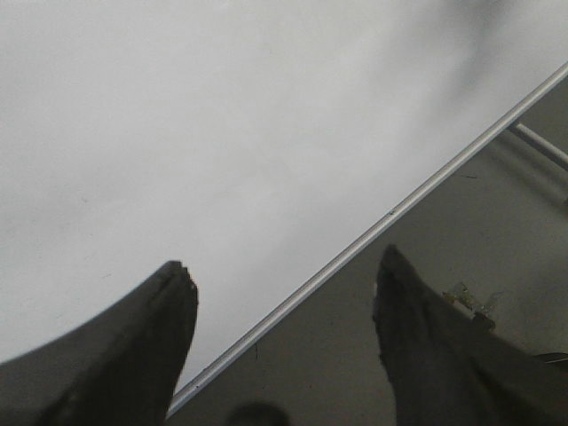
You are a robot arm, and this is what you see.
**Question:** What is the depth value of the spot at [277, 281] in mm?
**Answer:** ~455 mm

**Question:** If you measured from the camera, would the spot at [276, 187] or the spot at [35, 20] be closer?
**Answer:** The spot at [35, 20]

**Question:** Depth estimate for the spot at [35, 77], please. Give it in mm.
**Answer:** ~283 mm

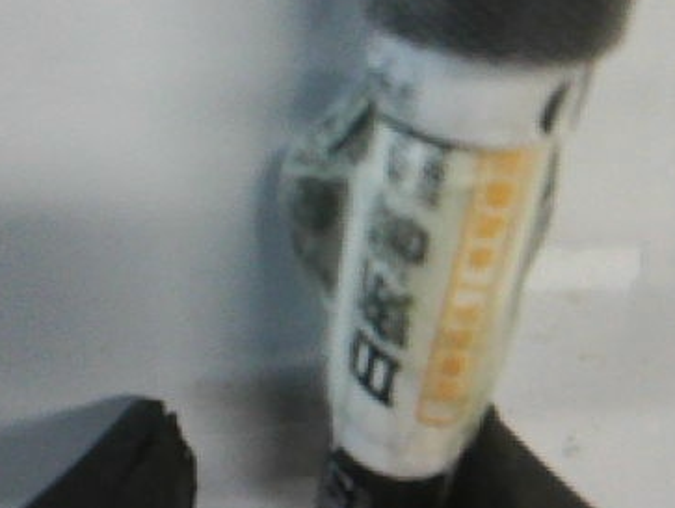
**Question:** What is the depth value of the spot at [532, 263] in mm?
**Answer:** ~100 mm

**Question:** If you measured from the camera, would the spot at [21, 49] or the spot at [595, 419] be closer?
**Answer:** The spot at [21, 49]

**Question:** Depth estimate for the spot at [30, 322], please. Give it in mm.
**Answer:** ~102 mm

